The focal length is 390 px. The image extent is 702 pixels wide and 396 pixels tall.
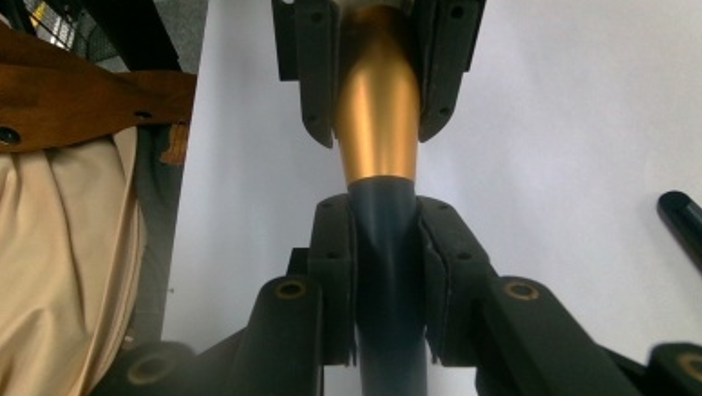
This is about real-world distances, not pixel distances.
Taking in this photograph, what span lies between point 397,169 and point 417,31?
1.38 inches

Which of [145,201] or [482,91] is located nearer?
[482,91]

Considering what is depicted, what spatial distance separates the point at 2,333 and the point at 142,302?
0.070 metres

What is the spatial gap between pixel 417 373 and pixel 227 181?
0.451 feet

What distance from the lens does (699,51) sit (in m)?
0.181

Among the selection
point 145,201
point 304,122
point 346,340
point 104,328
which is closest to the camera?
point 346,340

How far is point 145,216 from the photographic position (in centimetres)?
27.9

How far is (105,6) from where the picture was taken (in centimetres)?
37.9

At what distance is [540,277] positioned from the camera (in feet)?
0.508

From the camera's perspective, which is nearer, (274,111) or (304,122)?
(304,122)

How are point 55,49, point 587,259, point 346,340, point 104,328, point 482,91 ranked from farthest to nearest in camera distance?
point 55,49 → point 104,328 → point 482,91 → point 587,259 → point 346,340

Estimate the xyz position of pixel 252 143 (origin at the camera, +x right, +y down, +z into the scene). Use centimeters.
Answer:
(-4.9, -2.7, 19.4)

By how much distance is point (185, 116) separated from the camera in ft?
1.162

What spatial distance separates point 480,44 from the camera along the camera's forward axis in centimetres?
19.9

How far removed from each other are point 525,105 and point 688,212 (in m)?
0.075

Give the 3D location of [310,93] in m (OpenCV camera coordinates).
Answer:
(-0.009, -0.023, 0.088)

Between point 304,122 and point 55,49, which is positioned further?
point 55,49

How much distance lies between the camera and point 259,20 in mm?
222

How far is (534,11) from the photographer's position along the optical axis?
20.2cm

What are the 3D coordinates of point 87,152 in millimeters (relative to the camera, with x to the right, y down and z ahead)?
(-204, -35, 301)

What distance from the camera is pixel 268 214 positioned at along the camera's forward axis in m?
0.179

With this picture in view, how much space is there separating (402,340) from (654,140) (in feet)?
0.523

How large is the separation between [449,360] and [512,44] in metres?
0.175
